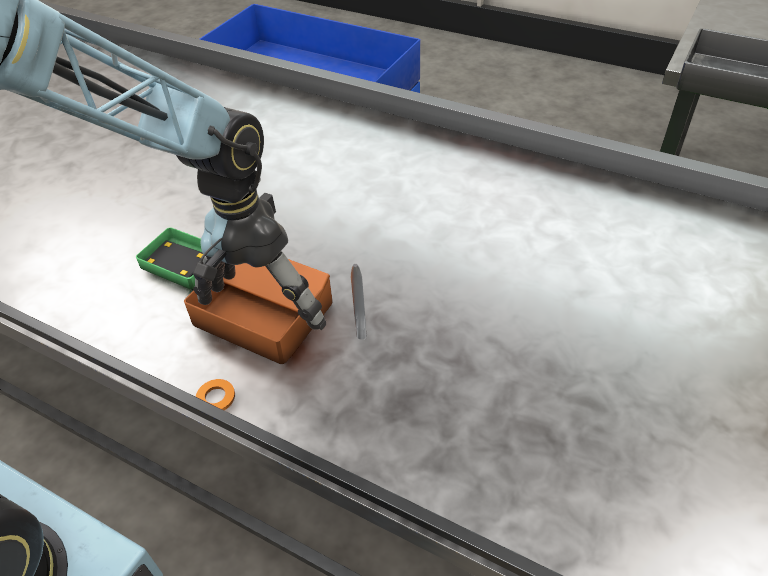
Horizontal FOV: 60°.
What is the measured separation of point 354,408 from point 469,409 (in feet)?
0.650

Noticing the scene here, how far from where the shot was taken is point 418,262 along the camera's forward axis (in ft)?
4.560

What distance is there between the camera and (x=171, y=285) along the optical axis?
1.366 meters

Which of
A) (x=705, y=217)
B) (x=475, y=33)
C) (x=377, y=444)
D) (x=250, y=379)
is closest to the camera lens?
(x=377, y=444)

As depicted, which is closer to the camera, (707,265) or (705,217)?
(707,265)

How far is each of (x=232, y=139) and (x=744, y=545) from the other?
0.906 metres

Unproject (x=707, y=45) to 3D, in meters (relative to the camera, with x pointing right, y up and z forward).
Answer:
(1.032, 0.774, 2.107)

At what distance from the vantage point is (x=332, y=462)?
107.2 cm

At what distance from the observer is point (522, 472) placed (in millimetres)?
1049

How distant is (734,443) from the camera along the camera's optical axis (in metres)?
1.072

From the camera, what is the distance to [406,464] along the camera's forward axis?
3.496ft

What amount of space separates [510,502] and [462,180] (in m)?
0.815

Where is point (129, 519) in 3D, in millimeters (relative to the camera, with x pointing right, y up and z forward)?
(-736, -670, 1910)

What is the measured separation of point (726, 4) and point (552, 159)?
1318 mm

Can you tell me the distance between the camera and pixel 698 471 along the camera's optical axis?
1.041 meters

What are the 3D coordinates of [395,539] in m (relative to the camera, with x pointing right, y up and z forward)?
(0.032, -0.702, 1.844)

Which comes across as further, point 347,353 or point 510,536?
point 347,353

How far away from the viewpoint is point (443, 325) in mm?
1267

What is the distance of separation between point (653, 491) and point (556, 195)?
735 millimetres

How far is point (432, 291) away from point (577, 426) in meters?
0.391

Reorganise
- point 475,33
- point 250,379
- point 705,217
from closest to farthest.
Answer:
point 250,379 < point 705,217 < point 475,33

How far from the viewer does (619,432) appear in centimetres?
109.3

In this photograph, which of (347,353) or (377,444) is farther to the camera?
(347,353)
